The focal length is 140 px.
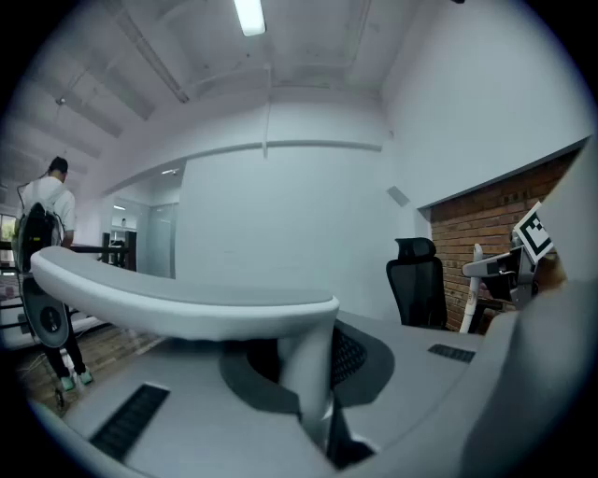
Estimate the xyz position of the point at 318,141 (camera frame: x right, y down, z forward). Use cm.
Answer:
(17.9, -98.2, 126.5)

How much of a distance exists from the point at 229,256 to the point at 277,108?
5.678 ft

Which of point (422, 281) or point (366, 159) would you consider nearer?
point (422, 281)

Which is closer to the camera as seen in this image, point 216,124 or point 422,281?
point 422,281

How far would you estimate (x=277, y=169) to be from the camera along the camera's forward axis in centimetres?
129.2

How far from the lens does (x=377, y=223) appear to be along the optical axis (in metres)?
1.24

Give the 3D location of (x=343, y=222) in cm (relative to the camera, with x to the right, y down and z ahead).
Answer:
(39.0, -13.9, 124.7)

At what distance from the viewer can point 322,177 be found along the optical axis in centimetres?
128.1

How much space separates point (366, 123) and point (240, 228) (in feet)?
5.97

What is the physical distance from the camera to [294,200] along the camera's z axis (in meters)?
1.27

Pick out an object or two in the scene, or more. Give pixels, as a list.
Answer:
- crossbar (188, 303)

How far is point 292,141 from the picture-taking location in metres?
1.27

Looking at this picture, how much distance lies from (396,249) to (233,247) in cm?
156.6

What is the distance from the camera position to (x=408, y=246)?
0.81 meters

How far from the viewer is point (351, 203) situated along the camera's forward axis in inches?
49.59

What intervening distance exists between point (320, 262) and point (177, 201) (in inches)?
82.78

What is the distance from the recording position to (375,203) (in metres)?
1.26
